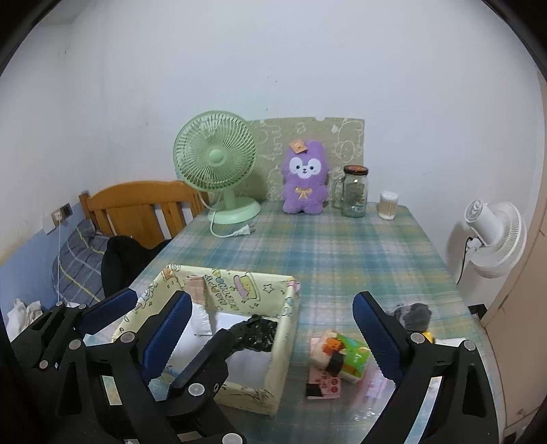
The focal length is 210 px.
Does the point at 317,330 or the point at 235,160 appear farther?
the point at 235,160

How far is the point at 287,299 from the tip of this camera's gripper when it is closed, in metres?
0.10

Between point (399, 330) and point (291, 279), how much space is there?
18.6 centimetres

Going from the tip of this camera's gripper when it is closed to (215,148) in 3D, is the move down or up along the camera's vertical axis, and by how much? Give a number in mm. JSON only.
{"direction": "up", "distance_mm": 245}

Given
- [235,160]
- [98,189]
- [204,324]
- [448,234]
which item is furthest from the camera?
[98,189]

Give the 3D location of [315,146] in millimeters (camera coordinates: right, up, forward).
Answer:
(132, 267, 585)

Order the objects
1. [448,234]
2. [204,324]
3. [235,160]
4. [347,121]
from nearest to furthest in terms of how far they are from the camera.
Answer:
[204,324]
[235,160]
[347,121]
[448,234]

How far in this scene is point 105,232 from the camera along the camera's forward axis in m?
1.00

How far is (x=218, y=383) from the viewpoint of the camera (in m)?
0.08

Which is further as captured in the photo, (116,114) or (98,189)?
(98,189)

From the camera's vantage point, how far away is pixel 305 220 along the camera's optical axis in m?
0.59

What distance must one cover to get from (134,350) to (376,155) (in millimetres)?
714

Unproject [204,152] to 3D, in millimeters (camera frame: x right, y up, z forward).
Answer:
(-163, 203, 467)

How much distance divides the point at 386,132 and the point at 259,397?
70.8 centimetres

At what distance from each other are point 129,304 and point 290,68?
68.5cm

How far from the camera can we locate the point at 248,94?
555 millimetres

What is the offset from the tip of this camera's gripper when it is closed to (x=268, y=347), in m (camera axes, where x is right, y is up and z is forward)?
(-0.006, -0.111, 0.120)

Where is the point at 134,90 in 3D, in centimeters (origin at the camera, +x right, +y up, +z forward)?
(-56.8, 60.0, 57.3)

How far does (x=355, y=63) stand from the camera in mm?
437

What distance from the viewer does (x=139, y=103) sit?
1.984ft

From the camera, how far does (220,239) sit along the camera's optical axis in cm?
53.8

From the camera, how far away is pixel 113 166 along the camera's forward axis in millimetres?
778

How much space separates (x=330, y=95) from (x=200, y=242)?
0.57 m

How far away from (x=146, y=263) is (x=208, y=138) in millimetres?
674

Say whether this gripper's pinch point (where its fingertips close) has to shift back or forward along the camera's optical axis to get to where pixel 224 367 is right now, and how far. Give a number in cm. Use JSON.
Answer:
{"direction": "back", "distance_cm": 4.4}

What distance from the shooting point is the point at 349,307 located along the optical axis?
0.32 m

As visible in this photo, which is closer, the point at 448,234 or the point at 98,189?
the point at 448,234
